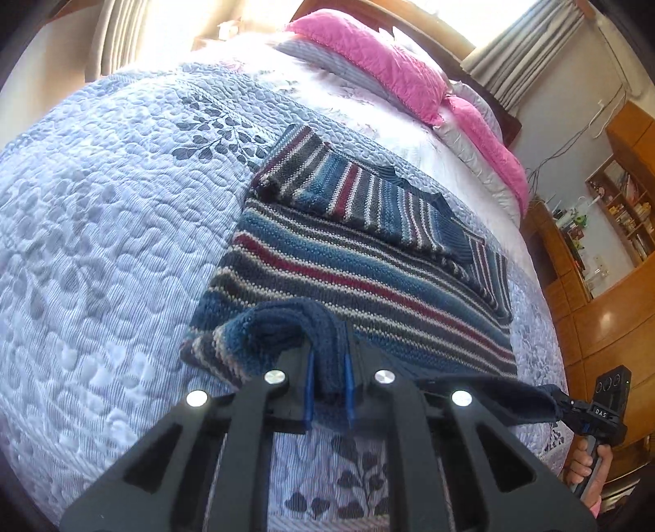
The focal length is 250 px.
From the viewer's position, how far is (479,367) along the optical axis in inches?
12.22

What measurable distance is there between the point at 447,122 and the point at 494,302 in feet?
2.527

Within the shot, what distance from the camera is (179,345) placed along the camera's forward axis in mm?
170

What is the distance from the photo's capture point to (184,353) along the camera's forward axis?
0.533 feet

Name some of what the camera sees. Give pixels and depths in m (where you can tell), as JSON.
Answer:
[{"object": "striped sweater", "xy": [348, 262], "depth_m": 0.297}, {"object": "bed quilt", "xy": [102, 229]}]

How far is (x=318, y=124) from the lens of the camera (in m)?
0.460

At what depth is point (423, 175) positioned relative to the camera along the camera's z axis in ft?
1.791

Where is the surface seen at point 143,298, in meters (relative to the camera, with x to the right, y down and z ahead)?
(-0.152, 0.024, 0.165)

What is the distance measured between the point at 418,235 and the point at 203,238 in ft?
0.989

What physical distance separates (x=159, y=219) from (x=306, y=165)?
0.704ft

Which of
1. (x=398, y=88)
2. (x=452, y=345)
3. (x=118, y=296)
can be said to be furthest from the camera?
(x=398, y=88)

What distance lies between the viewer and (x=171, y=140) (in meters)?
0.244

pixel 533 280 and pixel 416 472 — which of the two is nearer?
pixel 416 472

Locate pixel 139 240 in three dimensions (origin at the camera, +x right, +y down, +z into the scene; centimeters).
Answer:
(-17.0, -2.6, 17.9)

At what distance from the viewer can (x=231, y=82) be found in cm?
37.5

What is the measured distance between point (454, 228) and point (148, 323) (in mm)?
501

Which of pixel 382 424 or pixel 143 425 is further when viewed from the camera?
pixel 143 425

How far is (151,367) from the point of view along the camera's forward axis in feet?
0.476
